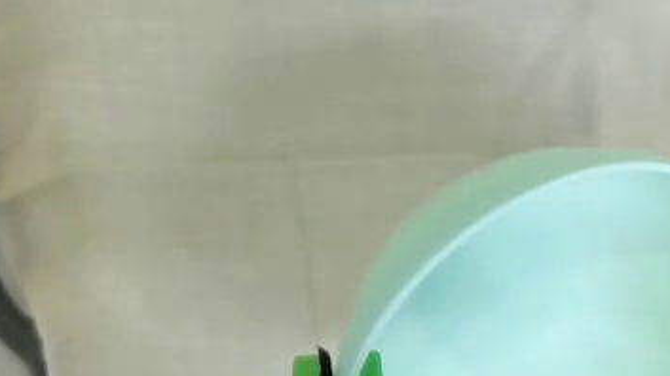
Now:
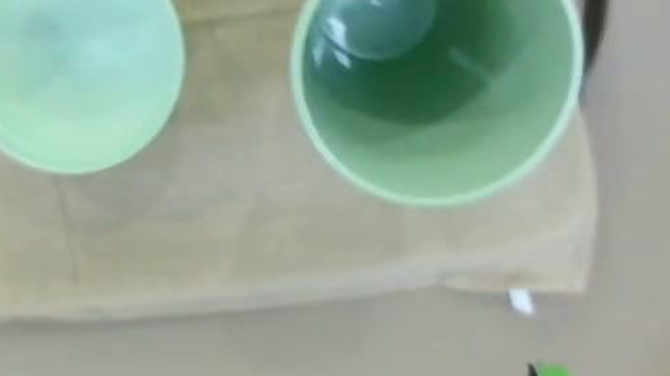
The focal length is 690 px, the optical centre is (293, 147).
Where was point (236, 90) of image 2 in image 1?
hidden
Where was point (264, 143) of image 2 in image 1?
hidden
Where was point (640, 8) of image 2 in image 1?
out of view
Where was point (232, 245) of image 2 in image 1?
out of view
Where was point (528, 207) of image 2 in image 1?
out of view
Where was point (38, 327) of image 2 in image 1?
out of view
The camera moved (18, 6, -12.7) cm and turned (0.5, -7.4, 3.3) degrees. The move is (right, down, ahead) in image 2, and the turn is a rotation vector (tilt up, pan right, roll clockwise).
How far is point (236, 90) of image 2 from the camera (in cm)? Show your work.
In image 1: hidden, so can't triangulate
Depth ≈ 35.9 cm
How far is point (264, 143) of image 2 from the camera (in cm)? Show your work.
In image 1: hidden, so can't triangulate
Depth ≈ 36.8 cm
